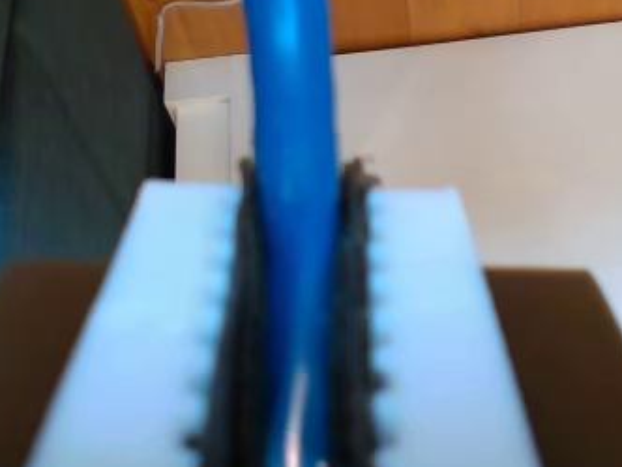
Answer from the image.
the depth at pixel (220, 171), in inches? around 83.4 in
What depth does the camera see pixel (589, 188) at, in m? around 1.988 m
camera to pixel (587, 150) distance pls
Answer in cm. around 202.7 cm
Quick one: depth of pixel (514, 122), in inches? around 81.8 in
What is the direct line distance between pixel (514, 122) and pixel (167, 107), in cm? around 65.7 cm
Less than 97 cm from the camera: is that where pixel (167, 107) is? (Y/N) N
